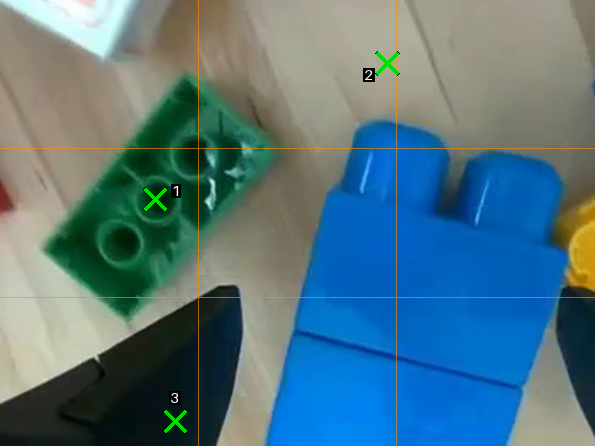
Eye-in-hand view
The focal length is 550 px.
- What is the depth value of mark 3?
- Close to 0.078 meters.
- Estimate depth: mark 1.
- Maybe 0.157 meters.
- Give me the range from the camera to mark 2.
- About 0.158 meters from the camera.
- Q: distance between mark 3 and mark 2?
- Estimated: 0.117 meters.
